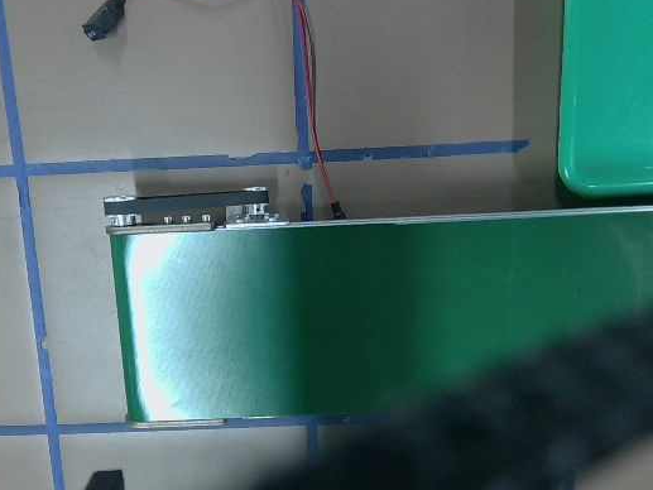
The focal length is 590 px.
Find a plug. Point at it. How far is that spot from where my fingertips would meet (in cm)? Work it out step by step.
Where the fingertips would meet: pixel (297, 480), depth: about 16.0 cm
Plug: pixel (106, 18), depth: about 45.1 cm
Ahead = object depth - fingertip depth = 45.1 - 16.0 = 29.1 cm
Right of the fingertips: about -12.5 cm
Down from the fingertips: about -25.2 cm
Distance = sqrt(ahead^2 + right^2 + down^2) = sqrt(29.1^2 + (-12.5)^2 + (-25.2)^2) = 40.5 cm
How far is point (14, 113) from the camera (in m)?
0.484
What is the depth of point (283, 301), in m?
0.441
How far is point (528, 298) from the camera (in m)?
0.435
